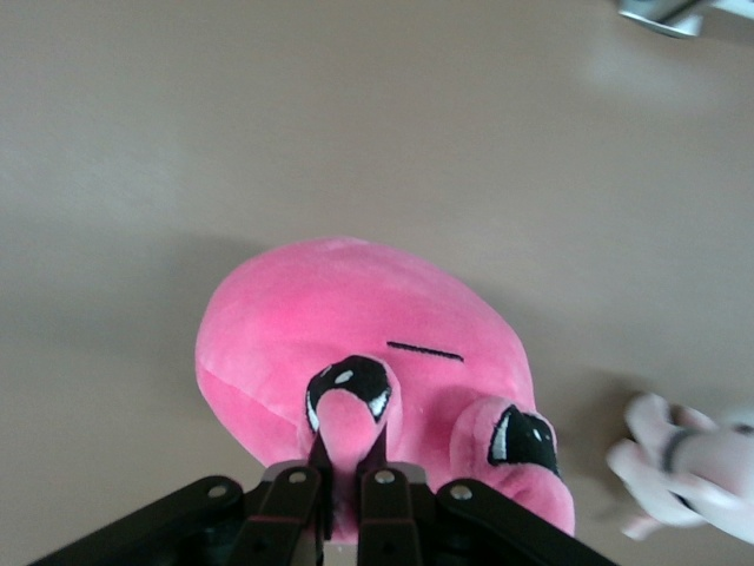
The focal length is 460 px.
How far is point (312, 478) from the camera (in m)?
0.12
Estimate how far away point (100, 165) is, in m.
0.39
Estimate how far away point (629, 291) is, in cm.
47.1
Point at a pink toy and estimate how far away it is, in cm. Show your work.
Position in the image: (344, 339)
Edges: (204, 395), (531, 383)
Span in the image = sqrt((531 - 204)^2 + (395 - 383)^2) = 327 px
Physical span: about 14.6 cm
Depth = focal length * physical span / span in the image = 460 * 14.6 / 327 = 20.5 cm
